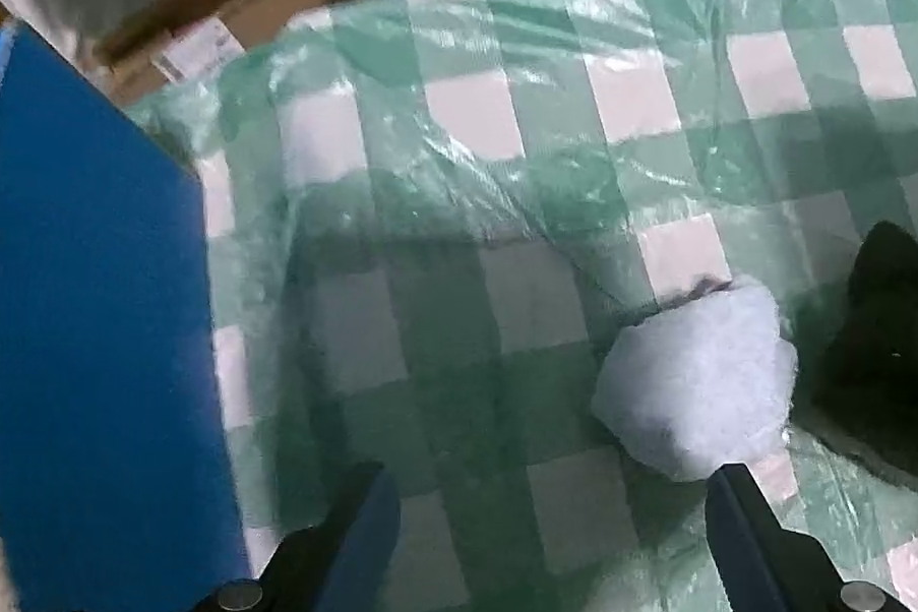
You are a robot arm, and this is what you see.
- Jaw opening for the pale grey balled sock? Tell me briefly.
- Approximately 57 millimeters.
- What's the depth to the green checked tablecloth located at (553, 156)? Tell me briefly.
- Estimated at 210 millimeters.
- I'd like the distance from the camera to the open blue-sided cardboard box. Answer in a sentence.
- The camera is 115 millimeters from the open blue-sided cardboard box.
